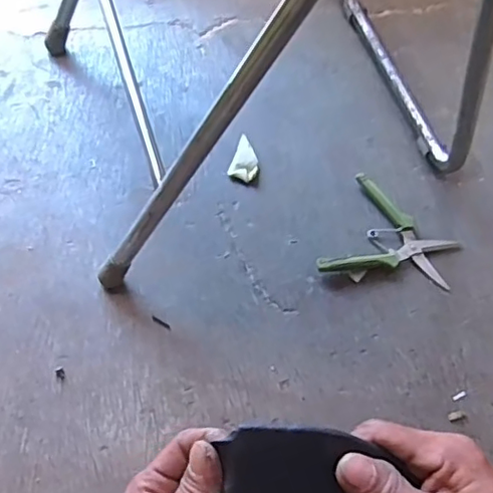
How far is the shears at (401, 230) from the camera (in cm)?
74.2
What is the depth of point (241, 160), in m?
0.801
